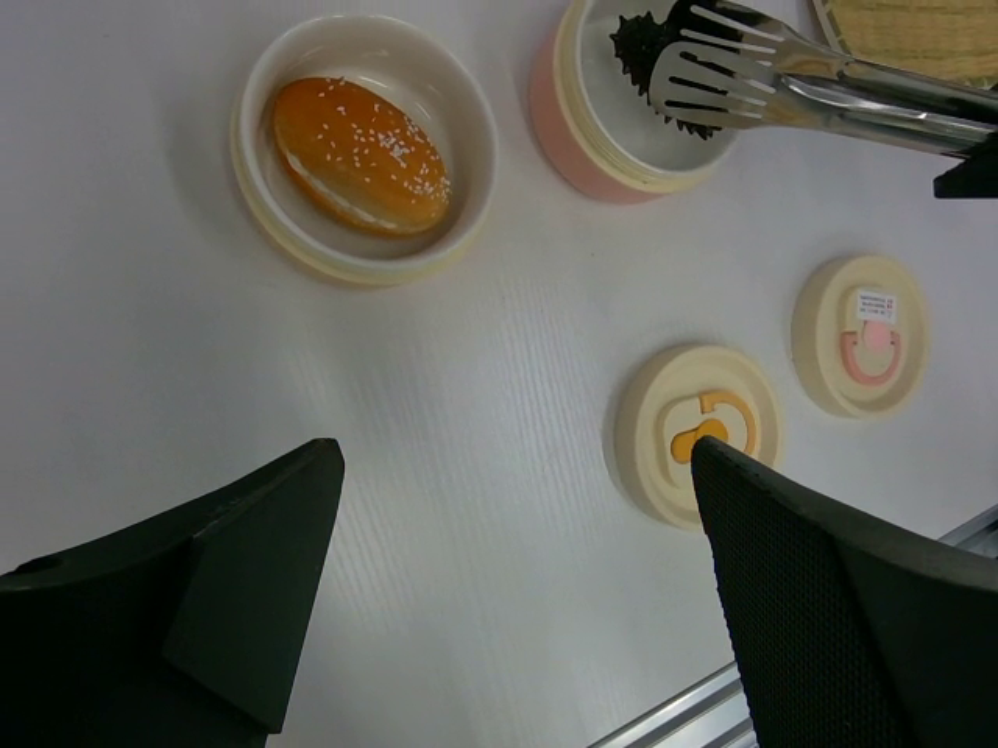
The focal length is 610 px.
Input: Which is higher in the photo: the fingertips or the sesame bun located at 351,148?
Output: The sesame bun located at 351,148
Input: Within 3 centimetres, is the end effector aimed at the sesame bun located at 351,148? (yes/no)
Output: No
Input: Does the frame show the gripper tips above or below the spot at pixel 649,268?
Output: Below
